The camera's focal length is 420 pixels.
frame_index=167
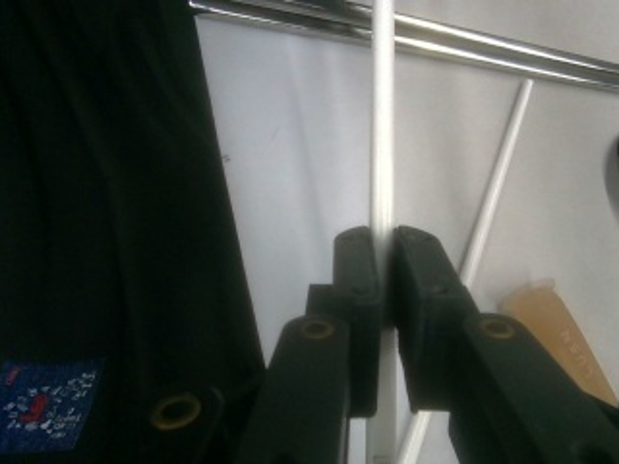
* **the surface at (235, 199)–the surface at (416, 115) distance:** 8.2 cm
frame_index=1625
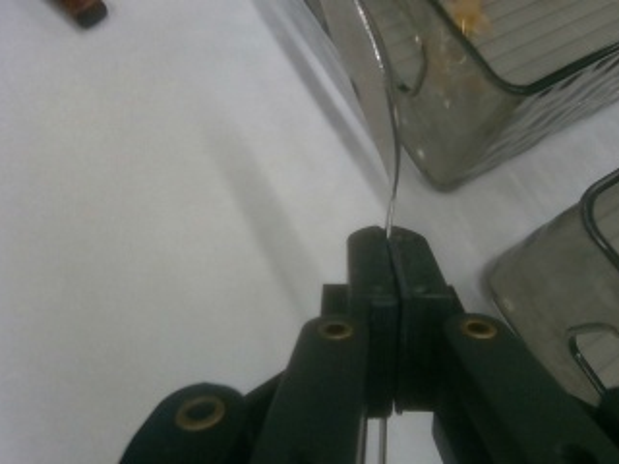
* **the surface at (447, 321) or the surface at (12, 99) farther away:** the surface at (12, 99)
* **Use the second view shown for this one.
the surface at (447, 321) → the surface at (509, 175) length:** 14.8 cm
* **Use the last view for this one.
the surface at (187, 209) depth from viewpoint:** 18.6 cm
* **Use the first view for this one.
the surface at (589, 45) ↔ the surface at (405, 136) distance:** 8.7 cm
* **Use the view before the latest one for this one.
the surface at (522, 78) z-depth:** 16.7 cm
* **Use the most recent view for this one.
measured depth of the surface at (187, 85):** 20.6 cm
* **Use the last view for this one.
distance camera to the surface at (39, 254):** 18.0 cm
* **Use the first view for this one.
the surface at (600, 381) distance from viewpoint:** 14.5 cm
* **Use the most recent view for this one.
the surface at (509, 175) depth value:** 19.1 cm
